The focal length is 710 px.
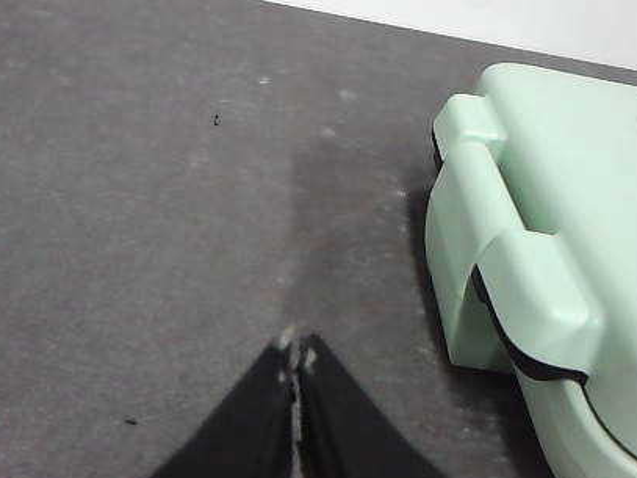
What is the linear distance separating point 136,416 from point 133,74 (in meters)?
0.299

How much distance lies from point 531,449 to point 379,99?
320 mm

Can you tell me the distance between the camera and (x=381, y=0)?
69.3 cm

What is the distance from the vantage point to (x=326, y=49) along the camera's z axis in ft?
1.998

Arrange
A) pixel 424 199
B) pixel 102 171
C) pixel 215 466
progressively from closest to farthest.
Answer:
pixel 215 466, pixel 102 171, pixel 424 199

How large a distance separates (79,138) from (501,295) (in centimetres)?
26.6

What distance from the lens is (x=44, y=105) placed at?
42.9 centimetres

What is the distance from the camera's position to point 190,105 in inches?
18.44

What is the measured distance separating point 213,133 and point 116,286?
160 millimetres

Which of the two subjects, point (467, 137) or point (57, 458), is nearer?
point (57, 458)

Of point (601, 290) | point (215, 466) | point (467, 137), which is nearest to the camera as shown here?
point (215, 466)

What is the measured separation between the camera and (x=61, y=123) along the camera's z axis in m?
0.417

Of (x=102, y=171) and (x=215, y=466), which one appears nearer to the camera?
(x=215, y=466)

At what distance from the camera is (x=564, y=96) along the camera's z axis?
1.200 ft

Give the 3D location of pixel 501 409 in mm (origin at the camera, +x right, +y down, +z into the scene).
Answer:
(75, 70, 300)

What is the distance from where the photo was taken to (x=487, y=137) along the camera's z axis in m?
0.331

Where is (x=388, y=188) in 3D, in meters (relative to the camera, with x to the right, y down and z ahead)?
(0.043, -0.030, 0.429)

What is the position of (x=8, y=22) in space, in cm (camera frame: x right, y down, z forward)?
(-23.3, -16.2, 51.9)

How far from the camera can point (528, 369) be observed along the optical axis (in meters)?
0.237

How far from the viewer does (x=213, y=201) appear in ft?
1.252

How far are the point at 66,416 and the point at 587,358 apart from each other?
176 millimetres

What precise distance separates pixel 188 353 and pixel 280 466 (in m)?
0.193

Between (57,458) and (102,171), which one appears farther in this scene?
(102,171)
